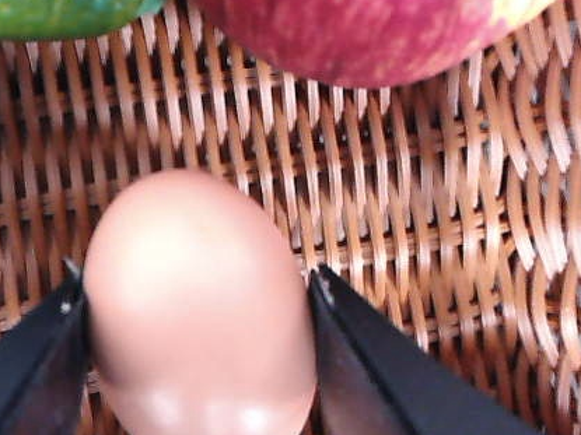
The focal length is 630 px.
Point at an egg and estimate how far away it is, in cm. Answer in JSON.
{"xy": [203, 329], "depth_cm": 10.3}
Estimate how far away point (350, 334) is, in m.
0.100
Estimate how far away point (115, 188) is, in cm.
14.6
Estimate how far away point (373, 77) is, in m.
0.099
